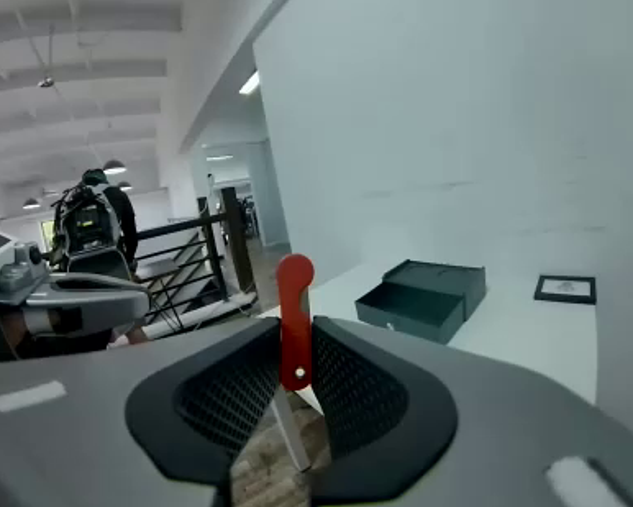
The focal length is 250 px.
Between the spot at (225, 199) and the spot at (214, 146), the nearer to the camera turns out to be the spot at (225, 199).
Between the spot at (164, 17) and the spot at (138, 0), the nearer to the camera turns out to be the spot at (138, 0).
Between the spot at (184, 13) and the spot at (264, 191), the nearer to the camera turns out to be the spot at (184, 13).
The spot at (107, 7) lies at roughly 134cm from the camera.
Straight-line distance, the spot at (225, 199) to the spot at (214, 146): 235cm.
